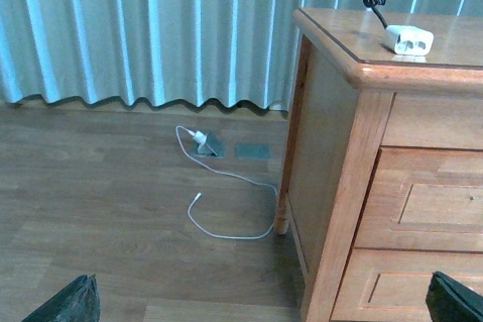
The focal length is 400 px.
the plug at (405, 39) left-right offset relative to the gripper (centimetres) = right 19
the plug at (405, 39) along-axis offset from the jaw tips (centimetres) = 38
